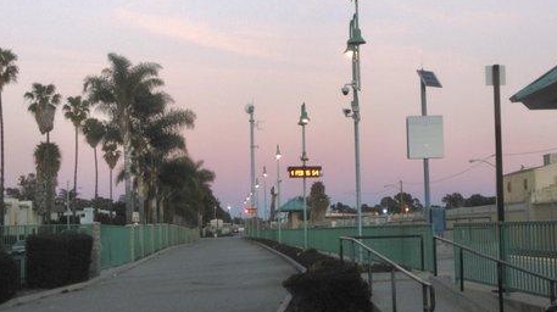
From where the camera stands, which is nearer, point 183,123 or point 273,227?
point 183,123

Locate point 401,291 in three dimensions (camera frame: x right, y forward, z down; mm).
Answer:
(2199, 13904, 2428)

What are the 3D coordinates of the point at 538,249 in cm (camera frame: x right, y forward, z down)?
(326, 977, 117)

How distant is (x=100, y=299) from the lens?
18.4 m

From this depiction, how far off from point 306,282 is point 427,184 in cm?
727

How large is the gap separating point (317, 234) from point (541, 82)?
24.3 meters

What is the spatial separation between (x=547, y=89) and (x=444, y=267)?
11388 millimetres

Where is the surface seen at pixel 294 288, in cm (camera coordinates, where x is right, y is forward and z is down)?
(24, 1177, 200)

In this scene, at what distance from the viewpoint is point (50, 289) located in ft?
68.9

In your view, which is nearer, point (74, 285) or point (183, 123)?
point (74, 285)

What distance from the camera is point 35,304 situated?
17.9 meters

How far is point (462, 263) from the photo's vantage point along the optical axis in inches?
472

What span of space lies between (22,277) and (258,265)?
10510mm

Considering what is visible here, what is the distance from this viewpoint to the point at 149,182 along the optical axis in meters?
58.9

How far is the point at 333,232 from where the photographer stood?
27.3 metres

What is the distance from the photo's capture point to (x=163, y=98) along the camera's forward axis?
2011 inches

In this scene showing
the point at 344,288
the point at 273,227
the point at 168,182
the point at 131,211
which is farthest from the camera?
the point at 273,227

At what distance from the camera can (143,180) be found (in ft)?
186

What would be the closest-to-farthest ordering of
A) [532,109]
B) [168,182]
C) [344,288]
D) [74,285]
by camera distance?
[532,109] → [344,288] → [74,285] → [168,182]

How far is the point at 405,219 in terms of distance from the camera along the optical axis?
52509 millimetres

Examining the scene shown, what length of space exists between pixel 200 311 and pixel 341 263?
376 cm

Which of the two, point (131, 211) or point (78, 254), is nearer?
point (78, 254)

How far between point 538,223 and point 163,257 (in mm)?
32085
